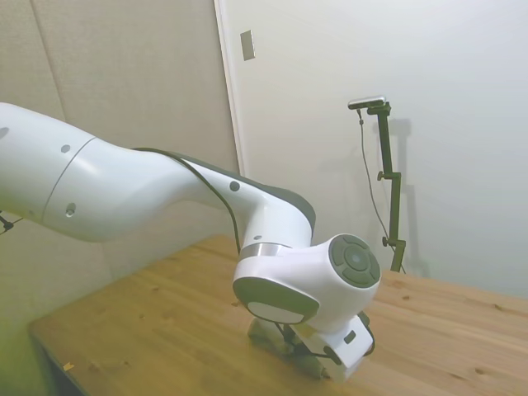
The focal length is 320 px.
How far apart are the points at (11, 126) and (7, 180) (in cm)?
5.0
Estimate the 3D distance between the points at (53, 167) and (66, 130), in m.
0.04
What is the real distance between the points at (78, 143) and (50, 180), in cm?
4.5
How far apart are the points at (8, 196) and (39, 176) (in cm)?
3.6
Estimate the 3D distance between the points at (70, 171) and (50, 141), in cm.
3.3
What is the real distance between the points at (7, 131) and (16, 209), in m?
0.07
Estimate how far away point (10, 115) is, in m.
0.31
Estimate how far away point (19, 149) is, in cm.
29.4
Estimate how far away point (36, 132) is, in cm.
30.5
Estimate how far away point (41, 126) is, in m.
0.31
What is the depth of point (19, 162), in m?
0.29
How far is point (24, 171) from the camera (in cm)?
29.4
